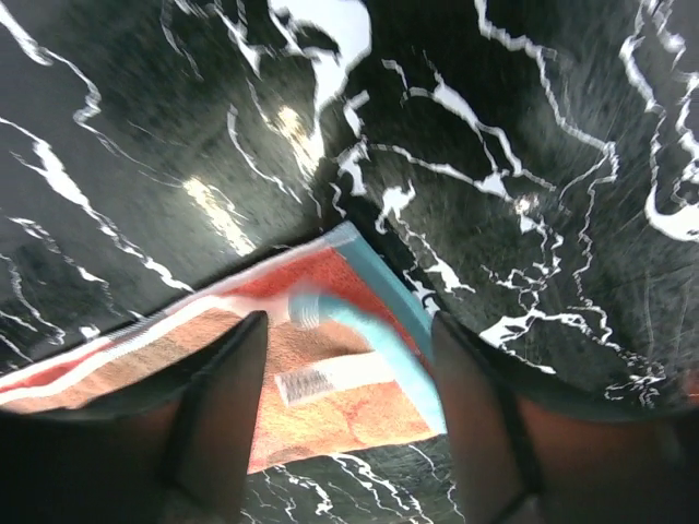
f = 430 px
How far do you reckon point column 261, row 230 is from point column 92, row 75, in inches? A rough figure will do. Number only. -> 3
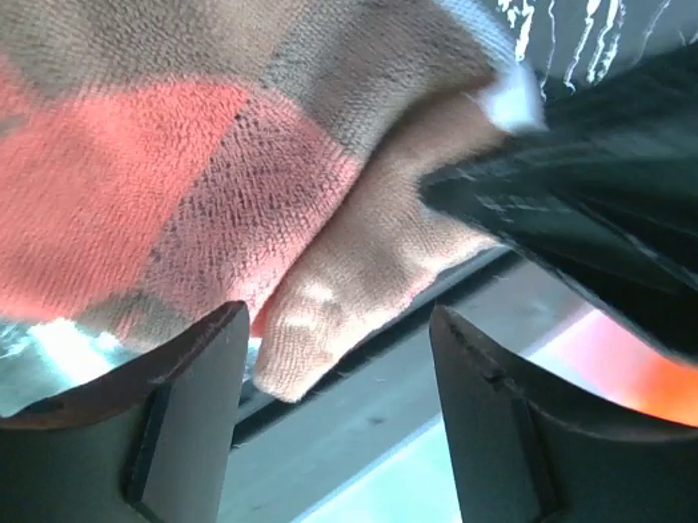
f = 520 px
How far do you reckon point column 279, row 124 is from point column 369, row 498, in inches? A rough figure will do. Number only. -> 13
